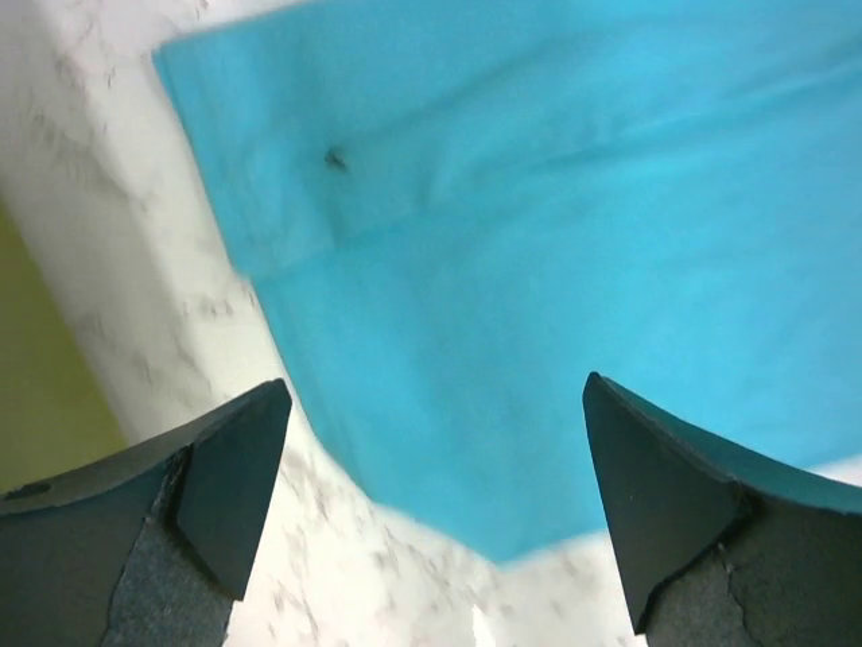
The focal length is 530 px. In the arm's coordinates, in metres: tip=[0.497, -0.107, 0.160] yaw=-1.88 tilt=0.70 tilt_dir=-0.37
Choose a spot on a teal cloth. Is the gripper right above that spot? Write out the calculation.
Teal cloth: pixel (482, 202)
Spot straight below the gripper: (424, 315)
Offset right in the picture ≈ 0.032 m
Offset up in the picture ≈ 0.058 m
Picture right, in the arm's axes = (cos(yaw), sin(yaw)) = (cos(-1.88), sin(-1.88)) = (-0.304, -0.953)
Picture up, in the arm's axes = (-sin(yaw), cos(yaw)) = (0.953, -0.304)
Move = offset right * picture right + offset up * picture up = 0.032 * (-0.304, -0.953) + 0.058 * (0.953, -0.304) = (0.046, -0.048) m
Goal = tip + move = (0.497, -0.107) + (0.046, -0.048) = (0.543, -0.155) m
Distance to move = sqrt(0.046^2 + (-0.048)^2) = 0.066 m
Lined up (within 0.02 m)? 0.066 >= 0.02, so no
